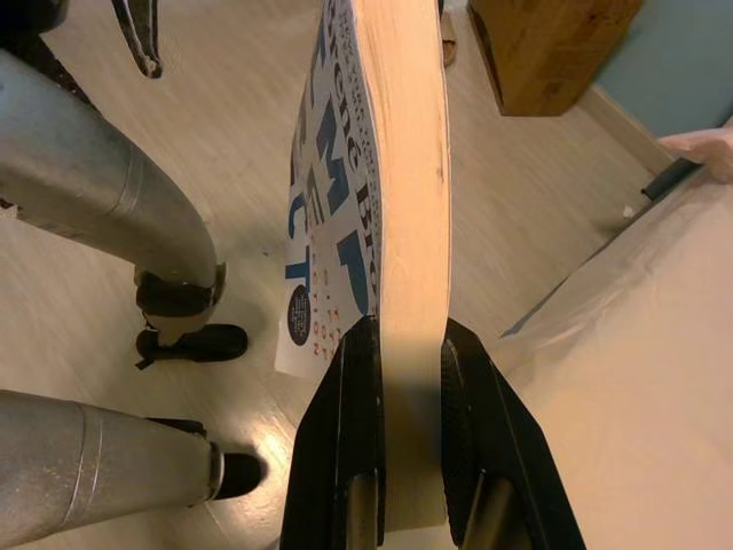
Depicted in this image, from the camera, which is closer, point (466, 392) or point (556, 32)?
point (466, 392)

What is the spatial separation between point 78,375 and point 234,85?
62.3cm

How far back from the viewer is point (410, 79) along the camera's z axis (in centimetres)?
8.9

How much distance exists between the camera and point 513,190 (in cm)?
98.5

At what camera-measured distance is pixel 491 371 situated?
0.078 metres

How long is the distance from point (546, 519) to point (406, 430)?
0.028 meters

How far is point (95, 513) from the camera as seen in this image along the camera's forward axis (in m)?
0.316

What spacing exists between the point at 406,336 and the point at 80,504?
1.059 ft

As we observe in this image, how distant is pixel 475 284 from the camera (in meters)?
0.909

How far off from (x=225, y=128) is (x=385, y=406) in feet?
3.098

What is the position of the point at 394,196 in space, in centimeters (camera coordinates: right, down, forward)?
(0.5, -1.3, 8.5)

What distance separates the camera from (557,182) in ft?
3.292

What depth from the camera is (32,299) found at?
30.65 inches

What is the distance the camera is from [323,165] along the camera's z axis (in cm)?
15.8

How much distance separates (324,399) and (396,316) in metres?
0.019

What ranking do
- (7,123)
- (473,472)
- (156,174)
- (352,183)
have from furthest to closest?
(156,174) > (7,123) > (352,183) > (473,472)

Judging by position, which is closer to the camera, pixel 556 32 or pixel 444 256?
pixel 444 256

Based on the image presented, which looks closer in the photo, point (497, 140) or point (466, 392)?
point (466, 392)

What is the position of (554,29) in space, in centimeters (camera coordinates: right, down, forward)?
(34.2, -43.9, 84.5)

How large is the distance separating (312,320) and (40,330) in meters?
0.769

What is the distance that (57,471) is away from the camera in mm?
284

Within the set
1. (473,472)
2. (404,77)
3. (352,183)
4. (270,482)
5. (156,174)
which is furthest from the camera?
(270,482)

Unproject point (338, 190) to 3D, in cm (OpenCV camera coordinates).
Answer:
(-0.9, -2.4, 13.9)
